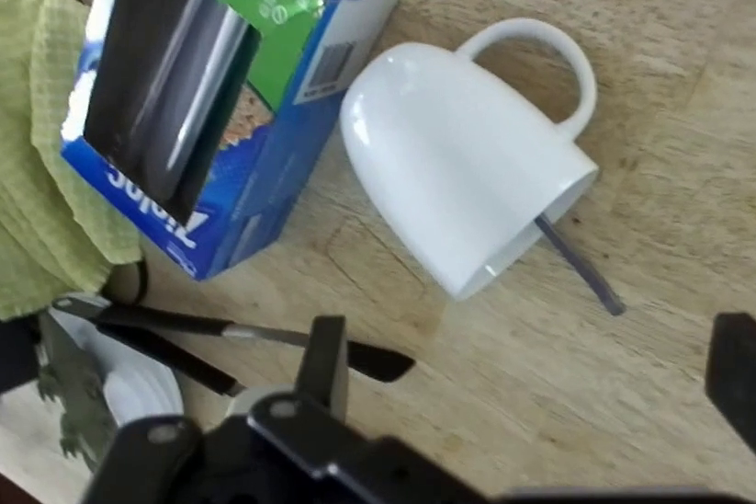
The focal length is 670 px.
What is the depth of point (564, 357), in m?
0.41
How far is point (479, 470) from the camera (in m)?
0.47
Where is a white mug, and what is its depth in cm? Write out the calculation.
Pixel: (468, 164)
Endpoints: (381, 213), (580, 48)
Span in the image = √((580 − 381)² + (213 − 48)²) = 259 px
Real span ≈ 12.7 cm
Distance from the camera = focal length × real span ÷ span in the image = 670 × 12.7 ÷ 259 = 32.9 cm
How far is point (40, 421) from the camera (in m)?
0.74
